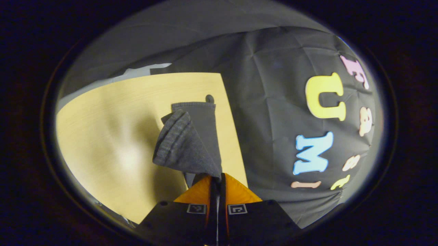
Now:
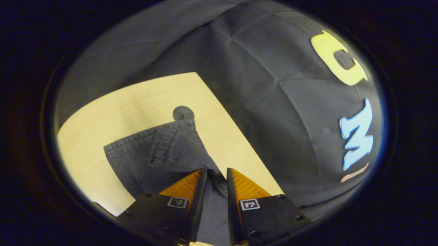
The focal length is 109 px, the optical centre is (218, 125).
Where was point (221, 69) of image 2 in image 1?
[235, 74]
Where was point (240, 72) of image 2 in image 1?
[246, 82]
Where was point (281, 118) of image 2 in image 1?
[258, 119]
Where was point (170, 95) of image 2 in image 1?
[204, 87]
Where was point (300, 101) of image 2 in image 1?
[274, 113]
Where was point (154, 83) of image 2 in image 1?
[197, 76]
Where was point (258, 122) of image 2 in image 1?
[243, 117]
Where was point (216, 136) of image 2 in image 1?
[220, 117]
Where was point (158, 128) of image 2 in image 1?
[198, 105]
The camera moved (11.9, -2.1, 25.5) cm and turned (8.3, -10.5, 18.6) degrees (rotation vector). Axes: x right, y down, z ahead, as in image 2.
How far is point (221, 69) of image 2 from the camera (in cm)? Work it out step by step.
Same point in image 1: (235, 74)
Lens distortion: too large to triangulate
Depth by eye ≈ 55.0 cm
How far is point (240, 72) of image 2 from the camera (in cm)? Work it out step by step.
Same point in image 1: (246, 82)
Lens distortion: too large to triangulate
Depth by eye ≈ 49.3 cm
